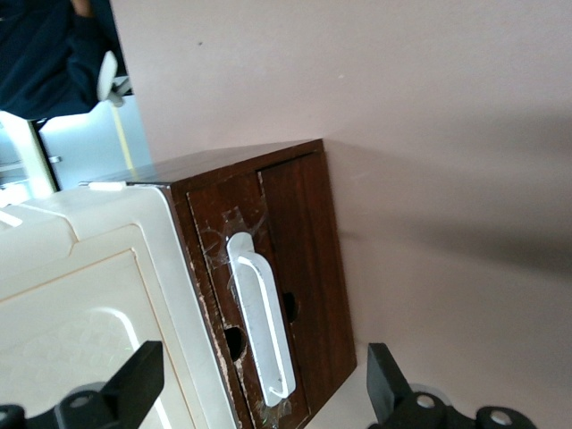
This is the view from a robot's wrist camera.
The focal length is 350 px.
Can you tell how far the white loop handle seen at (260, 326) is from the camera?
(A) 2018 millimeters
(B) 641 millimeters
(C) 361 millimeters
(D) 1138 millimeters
(C)
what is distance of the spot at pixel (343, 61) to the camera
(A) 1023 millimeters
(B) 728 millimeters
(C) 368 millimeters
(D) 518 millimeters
(C)
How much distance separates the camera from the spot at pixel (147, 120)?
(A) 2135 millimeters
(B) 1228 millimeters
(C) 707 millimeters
(C)
